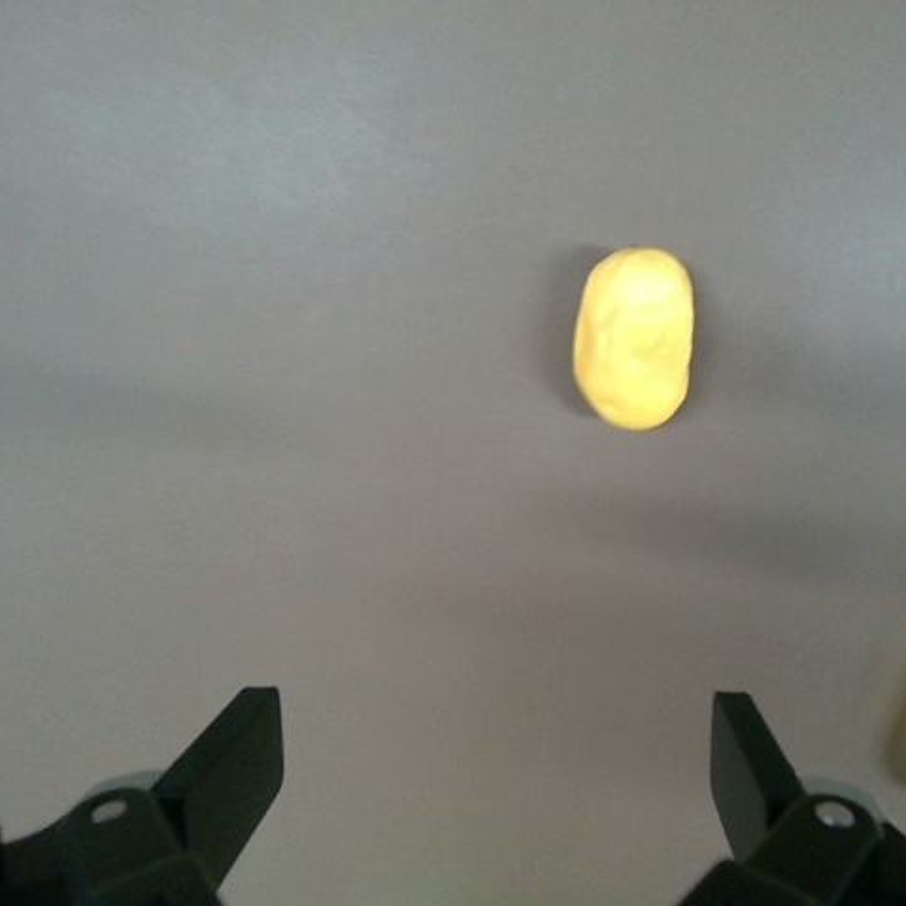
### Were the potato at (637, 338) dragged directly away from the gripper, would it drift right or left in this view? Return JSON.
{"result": "right"}

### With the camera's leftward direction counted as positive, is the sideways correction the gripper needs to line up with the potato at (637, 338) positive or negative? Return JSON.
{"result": "negative"}

